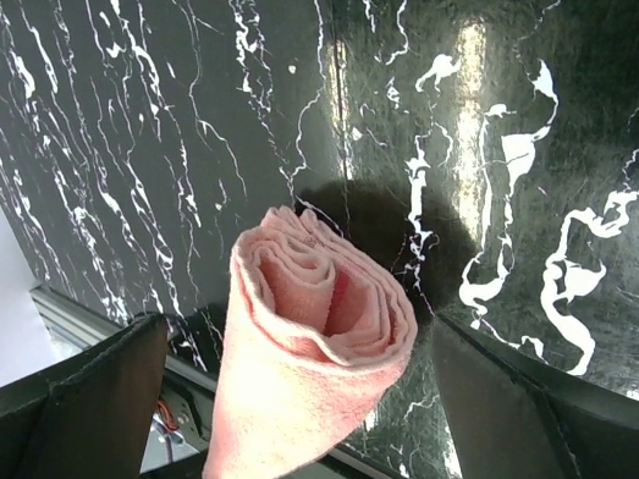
Query: By how much should the gripper move forward to bring its tips level with the towel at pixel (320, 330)? A rough figure will do.
Result: Projected onto the approach axis, the distance from the fingertips to the towel comes to 0.05 meters.
Query: Does aligning the hand with the towel involve moving right?
Result: Yep
